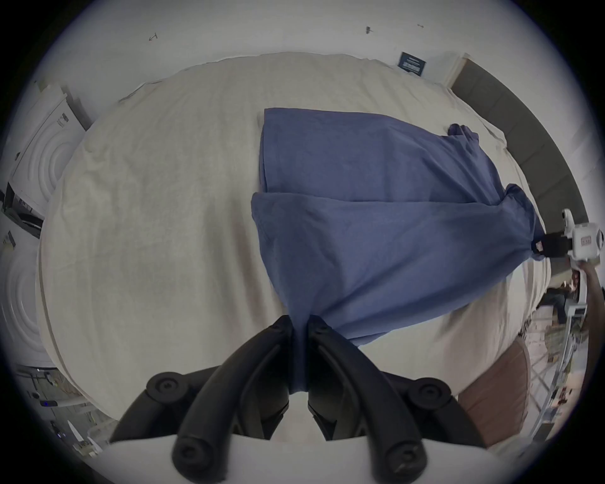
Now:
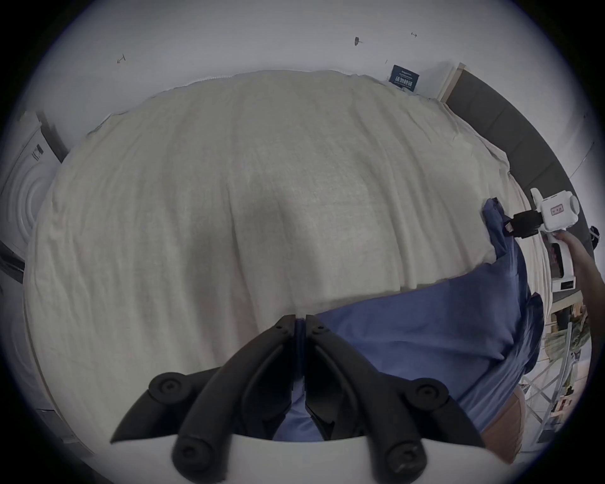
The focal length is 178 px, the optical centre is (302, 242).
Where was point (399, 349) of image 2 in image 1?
[392, 209]
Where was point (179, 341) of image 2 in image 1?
[228, 191]
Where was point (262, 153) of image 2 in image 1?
[294, 101]
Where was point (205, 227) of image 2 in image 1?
[257, 132]
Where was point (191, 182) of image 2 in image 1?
[244, 113]
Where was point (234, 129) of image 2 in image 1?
[271, 88]
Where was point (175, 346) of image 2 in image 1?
[223, 195]
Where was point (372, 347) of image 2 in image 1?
[371, 201]
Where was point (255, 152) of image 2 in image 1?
[289, 100]
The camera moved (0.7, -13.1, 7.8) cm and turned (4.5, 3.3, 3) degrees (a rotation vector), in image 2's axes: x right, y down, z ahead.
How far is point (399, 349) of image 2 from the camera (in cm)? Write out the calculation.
In image 1: (392, 209)
Lens distortion: too large to triangulate
Depth by eye ≈ 13.3 cm
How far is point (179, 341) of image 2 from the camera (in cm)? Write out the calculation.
In image 1: (228, 191)
Lens distortion: too large to triangulate
Depth by eye ≈ 12.0 cm
